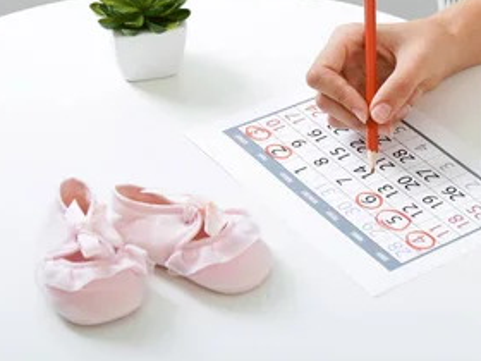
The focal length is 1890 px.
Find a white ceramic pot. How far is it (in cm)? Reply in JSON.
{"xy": [150, 54], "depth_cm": 145.9}
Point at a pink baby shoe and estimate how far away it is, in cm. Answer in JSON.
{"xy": [194, 238], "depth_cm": 126.6}
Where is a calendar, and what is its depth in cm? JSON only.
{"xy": [375, 203], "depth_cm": 133.7}
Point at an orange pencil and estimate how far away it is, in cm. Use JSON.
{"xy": [370, 43], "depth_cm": 141.1}
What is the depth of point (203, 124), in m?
1.422
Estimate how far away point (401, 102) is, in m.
1.411
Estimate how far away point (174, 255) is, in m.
1.256
